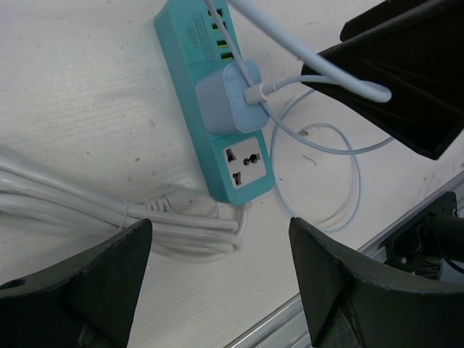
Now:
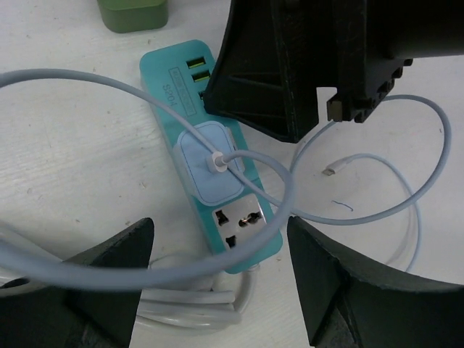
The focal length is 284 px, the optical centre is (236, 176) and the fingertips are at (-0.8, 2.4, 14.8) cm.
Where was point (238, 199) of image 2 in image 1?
[246, 139]
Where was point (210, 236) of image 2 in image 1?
[222, 170]
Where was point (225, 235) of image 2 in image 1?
[232, 171]
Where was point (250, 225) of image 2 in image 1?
[251, 164]
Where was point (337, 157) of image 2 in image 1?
[310, 122]
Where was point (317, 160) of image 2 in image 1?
[295, 122]
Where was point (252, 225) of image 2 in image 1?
[253, 165]
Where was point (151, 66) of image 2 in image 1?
[177, 7]
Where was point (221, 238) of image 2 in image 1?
[229, 174]
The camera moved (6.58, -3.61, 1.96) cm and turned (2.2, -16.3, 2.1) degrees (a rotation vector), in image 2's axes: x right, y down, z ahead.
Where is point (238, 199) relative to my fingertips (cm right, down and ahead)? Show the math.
Same point in image 1: (246, 139)
Lens distortion: small
Corrected for the turn = (246, 139) rotated by (-2.2, 16.3, -2.1) degrees = (329, 147)
Parallax in x = 329 - 238 = 91 px
Pixels from centre = 329 - 236 = 93 px
Depth = (focal length * move right - pixels from centre * move ahead) / parallax = (284 * 6.58 - 93 * 1.96) / 91 = (1868.72 - 182.28) / 91 = 1686.44 / 91 = 18.5 cm
Right of the camera = (x - centre x) * depth / focal length = (238 - 236) * 18.5 / 284 = 0.1 cm
Down from the camera = (y - centre y) * depth / focal length = (199 - 176) * 18.5 / 284 = 1.5 cm
From the fingertips = (right, down, depth) - fingertips = (0.1, 1.5, 18.5) - (-0.8, 2.4, 14.8) = (0.9, -0.9, 3.7) cm
Between the fingers? no
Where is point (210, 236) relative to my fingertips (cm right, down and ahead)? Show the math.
Same point in image 1: (222, 170)
Lens distortion: small
Corrected for the turn = (222, 170) rotated by (-2.2, 16.3, -2.1) degrees = (304, 180)
Parallax in x = 304 - 210 = 94 px
Pixels from centre = 304 - 236 = 68 px
Depth = (focal length * move right - pixels from centre * move ahead) / parallax = (284 * 6.58 - 68 * 1.96) / 94 = (1868.72 - 133.28) / 94 = 1735.44 / 94 = 18.5 cm
Right of the camera = (x - centre x) * depth / focal length = (210 - 236) * 18.5 / 284 = -1.7 cm
Down from the camera = (y - centre y) * depth / focal length = (236 - 176) * 18.5 / 284 = 3.9 cm
From the fingertips = (right, down, depth) - fingertips = (-1.7, 3.9, 18.5) - (-0.8, 2.4, 14.8) = (-0.9, 1.5, 3.7) cm
Between the fingers? no
